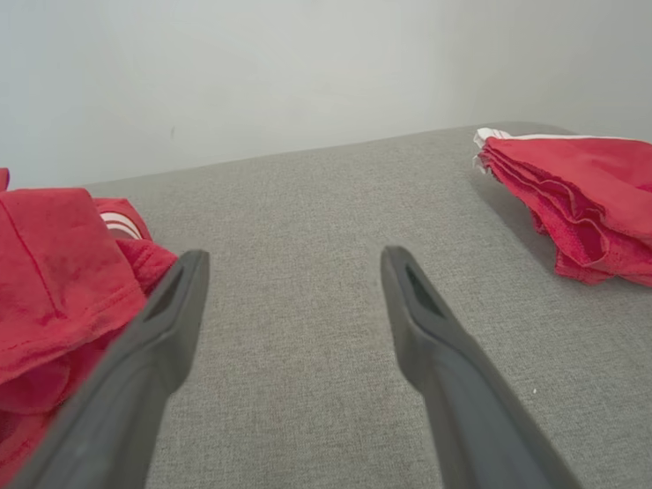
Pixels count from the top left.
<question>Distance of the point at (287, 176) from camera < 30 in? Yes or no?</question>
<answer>yes</answer>
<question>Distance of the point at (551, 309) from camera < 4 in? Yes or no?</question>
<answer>no</answer>
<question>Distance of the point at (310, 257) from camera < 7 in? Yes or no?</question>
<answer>no</answer>
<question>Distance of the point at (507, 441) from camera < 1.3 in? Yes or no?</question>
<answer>no</answer>
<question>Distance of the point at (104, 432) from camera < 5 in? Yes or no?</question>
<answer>yes</answer>
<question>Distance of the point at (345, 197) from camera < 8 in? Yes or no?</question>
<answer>no</answer>
